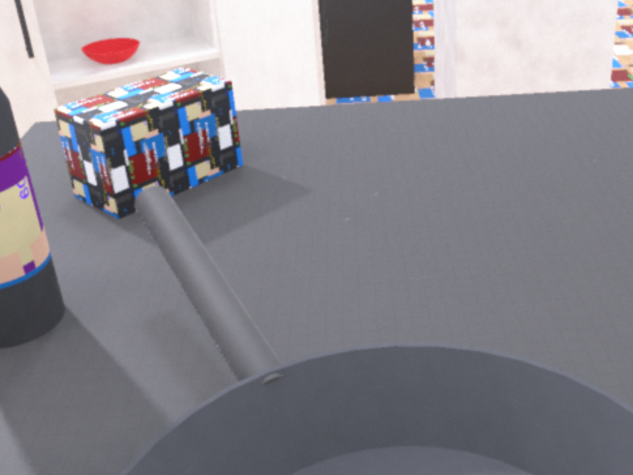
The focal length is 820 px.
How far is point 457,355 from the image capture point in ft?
1.267

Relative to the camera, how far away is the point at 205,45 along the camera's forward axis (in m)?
1.841

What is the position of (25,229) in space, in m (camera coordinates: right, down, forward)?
(-0.165, -0.005, 0.478)

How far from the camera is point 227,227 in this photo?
609 mm

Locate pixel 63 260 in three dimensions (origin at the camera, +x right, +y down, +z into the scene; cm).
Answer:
(-17.6, 1.6, 58.6)

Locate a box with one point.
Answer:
[149, 138]

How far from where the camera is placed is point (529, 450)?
369 millimetres

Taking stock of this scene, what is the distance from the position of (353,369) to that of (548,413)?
9.3cm

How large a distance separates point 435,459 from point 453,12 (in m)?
1.612

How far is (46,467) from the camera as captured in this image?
0.407 meters

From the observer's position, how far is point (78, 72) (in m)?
1.722

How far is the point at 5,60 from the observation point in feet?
5.231

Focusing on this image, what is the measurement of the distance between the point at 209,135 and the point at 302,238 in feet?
0.462

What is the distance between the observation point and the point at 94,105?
2.096 ft
